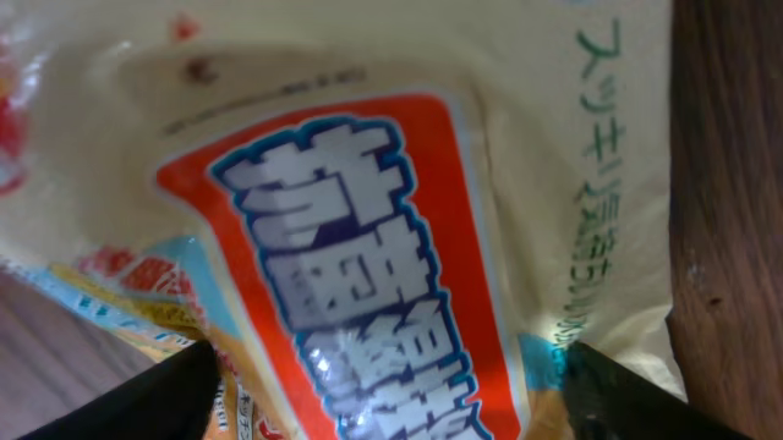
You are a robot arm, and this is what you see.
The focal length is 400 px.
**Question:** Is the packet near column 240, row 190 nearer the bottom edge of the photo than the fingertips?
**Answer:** No.

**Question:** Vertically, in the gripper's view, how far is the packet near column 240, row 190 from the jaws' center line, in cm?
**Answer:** Up 5 cm.

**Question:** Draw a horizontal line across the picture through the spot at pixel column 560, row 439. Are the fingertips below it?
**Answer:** No.

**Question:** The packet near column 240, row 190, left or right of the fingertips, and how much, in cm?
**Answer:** Left 3 cm.

